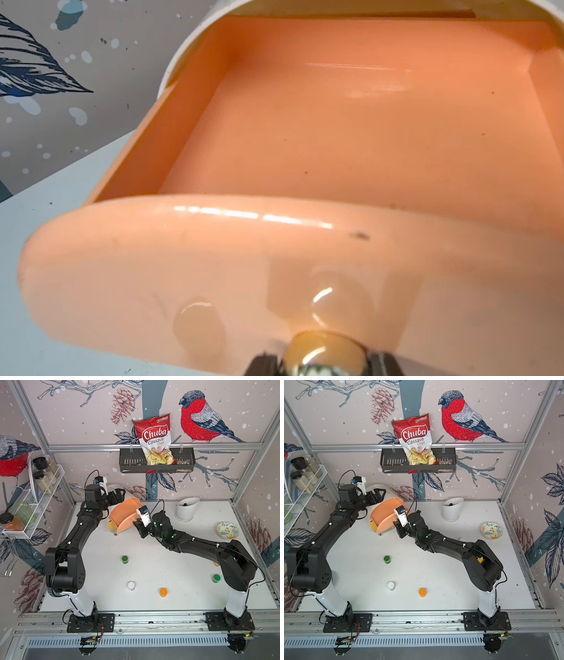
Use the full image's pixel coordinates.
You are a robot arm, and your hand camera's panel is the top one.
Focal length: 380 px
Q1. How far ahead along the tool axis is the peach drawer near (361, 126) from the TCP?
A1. 10 centimetres

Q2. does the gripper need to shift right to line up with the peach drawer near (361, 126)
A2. yes

